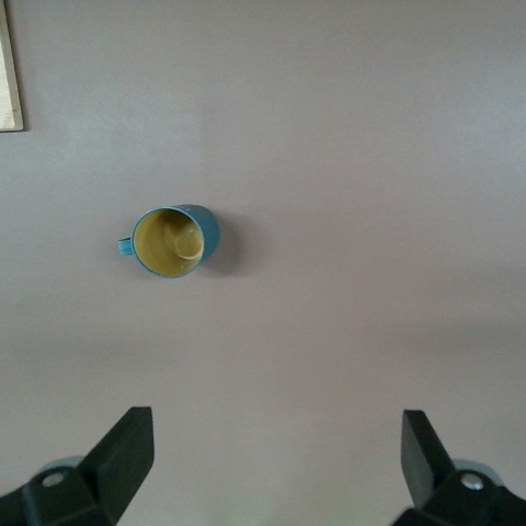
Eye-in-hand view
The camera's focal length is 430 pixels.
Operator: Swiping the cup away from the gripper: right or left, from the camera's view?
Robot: Left
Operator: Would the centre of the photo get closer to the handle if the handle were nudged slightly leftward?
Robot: No
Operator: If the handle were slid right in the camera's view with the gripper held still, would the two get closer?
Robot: Yes
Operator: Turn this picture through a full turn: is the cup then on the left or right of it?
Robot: Left
